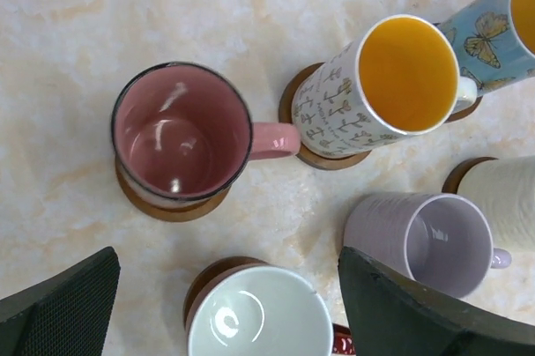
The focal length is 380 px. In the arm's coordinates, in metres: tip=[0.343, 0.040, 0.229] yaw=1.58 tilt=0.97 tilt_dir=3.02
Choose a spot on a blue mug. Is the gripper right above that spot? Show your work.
Blue mug: pixel (516, 40)
Spot straight below the gripper: (185, 247)
Error right in the picture ≈ 0.247 m
Error up in the picture ≈ 0.166 m
Picture right, in the arm's axes = (cos(yaw), sin(yaw)) = (cos(1.58), sin(1.58)) = (-0.009, 1.000)
Picture up, in the arm's axes = (-sin(yaw), cos(yaw)) = (-1.000, -0.009)
Move = error right × picture right + error up × picture up = 0.247 × (-0.009, 1.000) + 0.166 × (-1.000, -0.009) = (-0.168, 0.246) m
Goal = tip + move = (0.343, 0.040) + (-0.168, 0.246) = (0.175, 0.286) m
Length of the move = √((-0.168)² + 0.246²) = 0.298 m
Lined up (within 0.02 m)? 0.298 ≥ 0.02, so no
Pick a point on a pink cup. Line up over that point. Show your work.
Pink cup: pixel (187, 135)
Spot straight below the gripper: (185, 247)
Error right in the picture ≈ -0.002 m
Error up in the picture ≈ 0.101 m
Picture right, in the arm's axes = (cos(yaw), sin(yaw)) = (cos(1.58), sin(1.58)) = (-0.009, 1.000)
Picture up, in the arm's axes = (-sin(yaw), cos(yaw)) = (-1.000, -0.009)
Move = error right × picture right + error up × picture up = -0.002 × (-0.009, 1.000) + 0.101 × (-1.000, -0.009) = (-0.101, -0.003) m
Goal = tip + move = (0.343, 0.040) + (-0.101, -0.003) = (0.242, 0.037) m
Length of the move = √((-0.101)² + (-0.003)²) = 0.101 m
Lined up before the move (within 0.02 m)? 0.101 ≥ 0.02, so no
